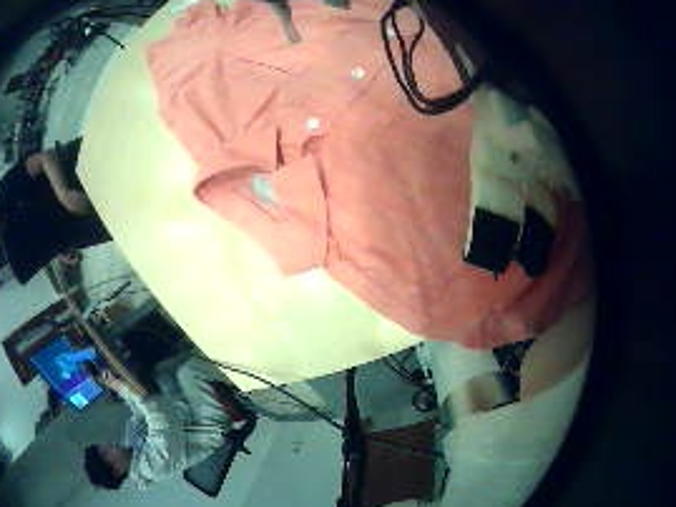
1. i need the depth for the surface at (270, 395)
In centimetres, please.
136.1cm
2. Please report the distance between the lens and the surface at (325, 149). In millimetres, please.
189mm
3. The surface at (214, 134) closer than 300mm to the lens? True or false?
true
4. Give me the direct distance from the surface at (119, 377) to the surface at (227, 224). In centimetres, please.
112.2cm
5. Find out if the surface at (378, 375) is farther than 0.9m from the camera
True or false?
false
